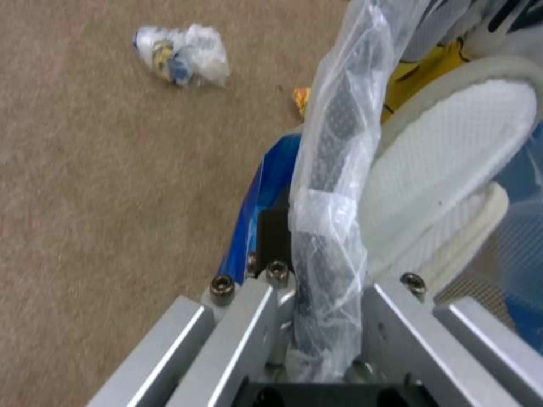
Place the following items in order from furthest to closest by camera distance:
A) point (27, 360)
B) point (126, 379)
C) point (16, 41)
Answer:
1. point (16, 41)
2. point (27, 360)
3. point (126, 379)

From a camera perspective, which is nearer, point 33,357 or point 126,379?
point 126,379

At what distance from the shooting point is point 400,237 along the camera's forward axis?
0.161m

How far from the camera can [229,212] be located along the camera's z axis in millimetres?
436

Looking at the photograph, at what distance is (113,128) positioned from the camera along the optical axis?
429 millimetres

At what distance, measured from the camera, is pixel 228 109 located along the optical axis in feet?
1.595

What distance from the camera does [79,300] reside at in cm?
35.7

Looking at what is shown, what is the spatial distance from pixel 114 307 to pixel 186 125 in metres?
0.233

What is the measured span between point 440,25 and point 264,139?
14.41 inches

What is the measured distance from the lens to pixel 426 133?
0.152 metres

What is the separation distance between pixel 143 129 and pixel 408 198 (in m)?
0.410

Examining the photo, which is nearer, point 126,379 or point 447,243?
point 126,379

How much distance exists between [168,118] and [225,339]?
17.27 inches

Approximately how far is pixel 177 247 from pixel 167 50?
23.0cm

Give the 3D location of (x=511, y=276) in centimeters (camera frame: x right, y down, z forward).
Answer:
(16.7, 3.7, 19.2)

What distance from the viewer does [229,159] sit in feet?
1.511

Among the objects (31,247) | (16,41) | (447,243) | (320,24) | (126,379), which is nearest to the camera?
(126,379)

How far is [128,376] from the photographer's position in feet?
0.204

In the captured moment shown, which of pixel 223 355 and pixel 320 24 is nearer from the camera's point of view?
pixel 223 355

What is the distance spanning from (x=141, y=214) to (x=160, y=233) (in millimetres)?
36

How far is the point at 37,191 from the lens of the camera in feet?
1.248

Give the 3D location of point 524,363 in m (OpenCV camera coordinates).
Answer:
(0.058, 0.027, 0.063)

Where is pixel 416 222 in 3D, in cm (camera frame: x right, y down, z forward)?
(8.3, 0.7, 15.9)
